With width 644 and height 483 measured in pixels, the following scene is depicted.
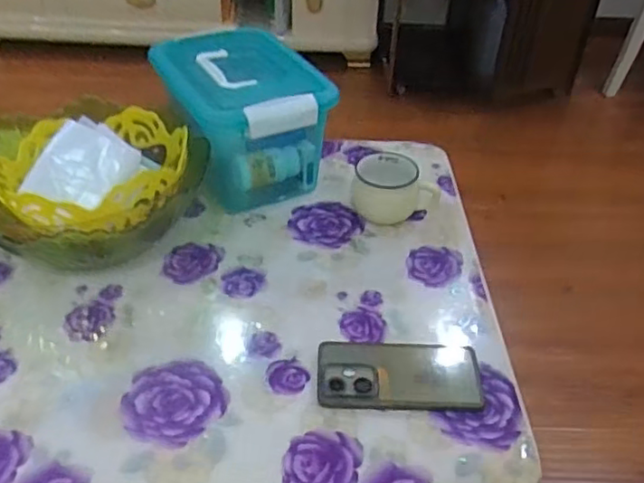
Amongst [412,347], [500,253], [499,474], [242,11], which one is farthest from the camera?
[242,11]

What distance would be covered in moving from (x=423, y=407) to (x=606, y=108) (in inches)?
79.05

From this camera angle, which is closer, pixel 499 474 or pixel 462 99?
pixel 499 474

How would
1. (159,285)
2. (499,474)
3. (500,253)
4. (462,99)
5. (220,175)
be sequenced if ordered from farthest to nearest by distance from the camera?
(462,99), (500,253), (220,175), (159,285), (499,474)

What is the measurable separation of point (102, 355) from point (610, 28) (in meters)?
2.23

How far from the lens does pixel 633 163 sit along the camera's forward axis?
6.636 ft

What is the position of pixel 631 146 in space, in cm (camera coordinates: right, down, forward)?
(104.7, -31.9, 210.6)

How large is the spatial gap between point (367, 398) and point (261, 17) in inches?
78.44

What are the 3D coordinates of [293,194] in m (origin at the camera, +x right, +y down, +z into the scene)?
(-0.039, -0.066, 0.860)

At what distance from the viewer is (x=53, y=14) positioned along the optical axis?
227.3 cm

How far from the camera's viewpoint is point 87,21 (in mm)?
2286

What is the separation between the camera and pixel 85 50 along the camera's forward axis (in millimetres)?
2355

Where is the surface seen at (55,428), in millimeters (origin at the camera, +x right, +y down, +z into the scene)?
(-241, 169, 563)

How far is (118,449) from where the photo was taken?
553mm

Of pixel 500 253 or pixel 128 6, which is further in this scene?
pixel 128 6

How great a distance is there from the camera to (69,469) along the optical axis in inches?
21.15

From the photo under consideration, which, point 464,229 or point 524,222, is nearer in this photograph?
point 464,229

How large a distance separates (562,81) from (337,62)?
795 millimetres

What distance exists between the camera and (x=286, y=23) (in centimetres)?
228.6

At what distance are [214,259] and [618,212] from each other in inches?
53.24

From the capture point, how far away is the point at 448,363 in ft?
2.07

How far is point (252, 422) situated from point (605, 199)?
1.55 m

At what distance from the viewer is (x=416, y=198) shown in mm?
831
